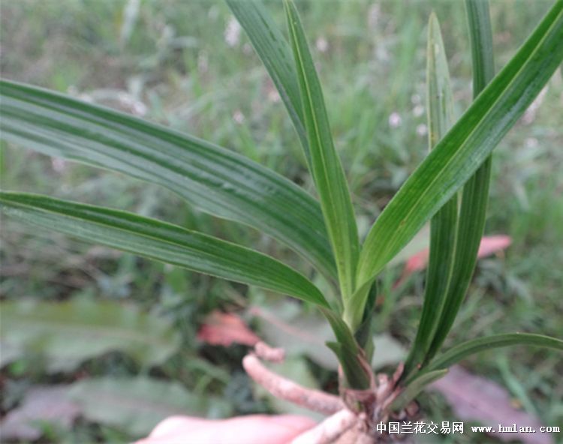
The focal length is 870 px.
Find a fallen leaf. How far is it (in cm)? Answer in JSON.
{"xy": [226, 330], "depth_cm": 47.0}
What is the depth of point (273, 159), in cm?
52.6
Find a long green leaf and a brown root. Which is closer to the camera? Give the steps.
Long green leaf: at (449, 211), depth: about 27.1 cm
Brown root: at (290, 388), depth: about 30.4 cm
Comparison: 27.1 < 30.4
Closer to the camera: long green leaf
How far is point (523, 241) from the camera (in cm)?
51.7
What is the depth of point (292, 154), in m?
0.546
